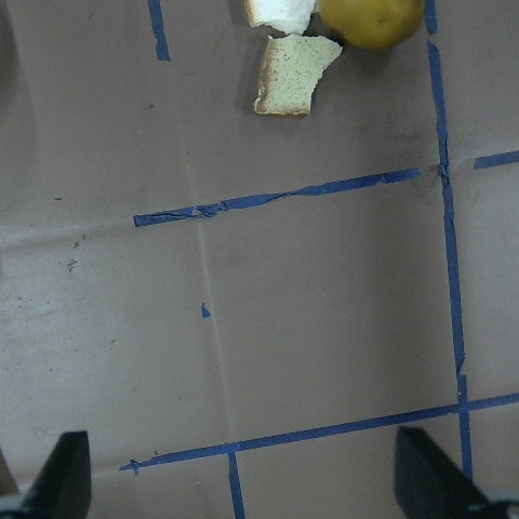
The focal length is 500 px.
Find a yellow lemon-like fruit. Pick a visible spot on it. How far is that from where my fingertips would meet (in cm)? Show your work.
Where the fingertips would meet: at (239, 440), depth: about 16.0 cm
Yellow lemon-like fruit: at (371, 24), depth: about 39.6 cm
Forward = object depth - fingertip depth = 39.6 - 16.0 = 23.6 cm
Right of the fingertips: about 12.2 cm
Down from the fingertips: about -24.3 cm
Distance = sqrt(forward^2 + right^2 + down^2) = sqrt(23.6^2 + 12.2^2 + (-24.3)^2) = 36.0 cm
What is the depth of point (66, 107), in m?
0.445
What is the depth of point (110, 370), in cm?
48.6
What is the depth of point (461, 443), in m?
0.509
